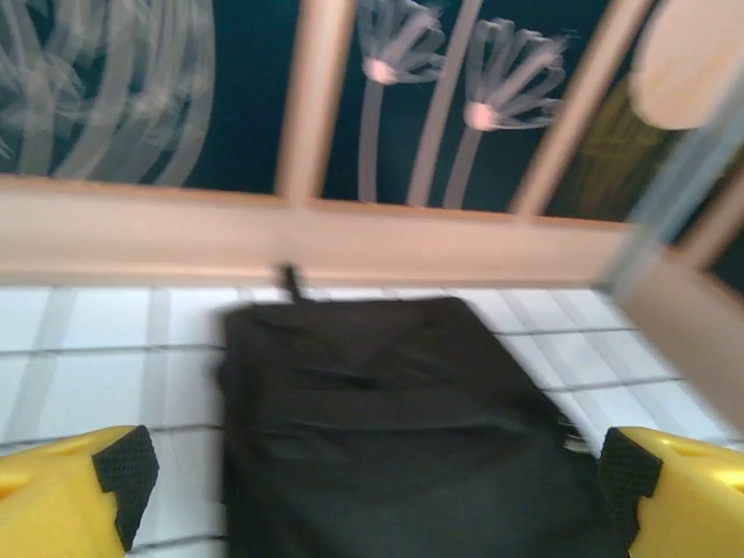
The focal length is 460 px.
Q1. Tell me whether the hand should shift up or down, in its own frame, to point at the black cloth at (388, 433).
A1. down

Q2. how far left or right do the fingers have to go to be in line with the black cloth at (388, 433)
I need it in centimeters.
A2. 1.2 cm right

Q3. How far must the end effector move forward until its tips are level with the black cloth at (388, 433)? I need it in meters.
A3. 0.204 m

